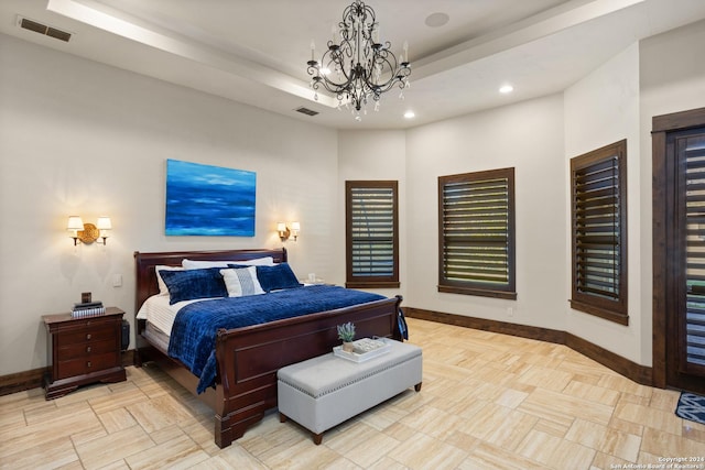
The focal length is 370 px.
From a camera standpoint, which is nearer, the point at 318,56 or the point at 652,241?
the point at 652,241

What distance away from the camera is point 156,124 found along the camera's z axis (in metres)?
4.34

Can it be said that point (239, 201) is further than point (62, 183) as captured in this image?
Yes

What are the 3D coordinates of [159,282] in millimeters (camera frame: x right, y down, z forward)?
(-2179, 534, 4152)

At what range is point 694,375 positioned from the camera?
10.7 ft

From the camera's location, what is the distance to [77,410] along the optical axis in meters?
3.07

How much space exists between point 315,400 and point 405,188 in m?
4.53

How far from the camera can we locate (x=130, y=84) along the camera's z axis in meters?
4.13

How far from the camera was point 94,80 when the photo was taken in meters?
3.89

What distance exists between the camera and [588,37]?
351 cm

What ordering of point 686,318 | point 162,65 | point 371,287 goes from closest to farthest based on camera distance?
1. point 686,318
2. point 162,65
3. point 371,287

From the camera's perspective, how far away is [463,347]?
4727mm

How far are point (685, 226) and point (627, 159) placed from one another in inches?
32.7

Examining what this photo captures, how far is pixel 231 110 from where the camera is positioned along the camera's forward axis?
5031mm

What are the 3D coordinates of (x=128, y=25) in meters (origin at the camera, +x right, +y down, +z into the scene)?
(-2.12, -1.98, 3.48)

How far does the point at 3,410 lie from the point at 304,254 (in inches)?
147

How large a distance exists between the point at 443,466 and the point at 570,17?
12.6 ft

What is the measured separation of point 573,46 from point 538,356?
11.1 ft

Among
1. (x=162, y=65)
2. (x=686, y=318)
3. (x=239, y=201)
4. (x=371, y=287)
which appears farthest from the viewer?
(x=371, y=287)

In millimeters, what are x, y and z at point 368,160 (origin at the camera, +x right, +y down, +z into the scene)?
(278, -1304, 6410)

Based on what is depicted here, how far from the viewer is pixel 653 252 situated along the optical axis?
3447 millimetres

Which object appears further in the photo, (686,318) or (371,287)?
(371,287)

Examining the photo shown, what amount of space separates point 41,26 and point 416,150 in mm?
4918
